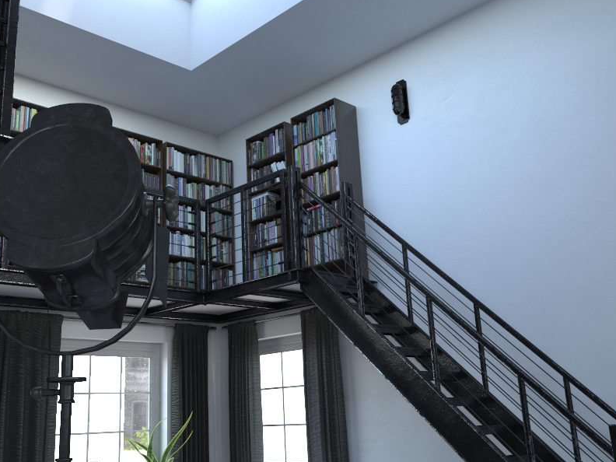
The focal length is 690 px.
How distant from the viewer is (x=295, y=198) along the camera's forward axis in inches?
210

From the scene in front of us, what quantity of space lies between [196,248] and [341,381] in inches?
66.1

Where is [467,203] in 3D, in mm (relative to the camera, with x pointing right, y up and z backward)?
(1213, 210, -5297)

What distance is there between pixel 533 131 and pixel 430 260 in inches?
48.5

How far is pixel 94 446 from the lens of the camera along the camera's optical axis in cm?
602

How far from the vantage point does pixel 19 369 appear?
17.8 ft

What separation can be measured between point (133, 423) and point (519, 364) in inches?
139

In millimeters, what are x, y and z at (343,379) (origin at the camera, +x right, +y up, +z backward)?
(298, -1257, -5883)

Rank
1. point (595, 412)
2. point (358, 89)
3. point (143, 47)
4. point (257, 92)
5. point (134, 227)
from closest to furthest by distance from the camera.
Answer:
1. point (134, 227)
2. point (595, 412)
3. point (143, 47)
4. point (358, 89)
5. point (257, 92)

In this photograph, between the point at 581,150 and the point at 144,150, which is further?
the point at 144,150

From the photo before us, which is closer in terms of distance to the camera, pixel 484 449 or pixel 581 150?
pixel 484 449

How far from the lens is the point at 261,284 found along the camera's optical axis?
5.41 meters

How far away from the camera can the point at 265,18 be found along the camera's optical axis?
219 inches

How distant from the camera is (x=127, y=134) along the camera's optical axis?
258 inches

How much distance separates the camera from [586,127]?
4742 millimetres

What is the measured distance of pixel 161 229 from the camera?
1.68 m

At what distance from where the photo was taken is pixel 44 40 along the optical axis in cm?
557

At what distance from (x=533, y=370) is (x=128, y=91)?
435 centimetres

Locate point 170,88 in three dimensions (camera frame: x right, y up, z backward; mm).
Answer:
(-1311, 1363, -6516)

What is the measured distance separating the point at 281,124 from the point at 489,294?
2609mm

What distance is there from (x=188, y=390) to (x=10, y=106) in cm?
443

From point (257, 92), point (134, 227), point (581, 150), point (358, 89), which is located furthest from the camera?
point (257, 92)

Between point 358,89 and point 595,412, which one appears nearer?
point 595,412
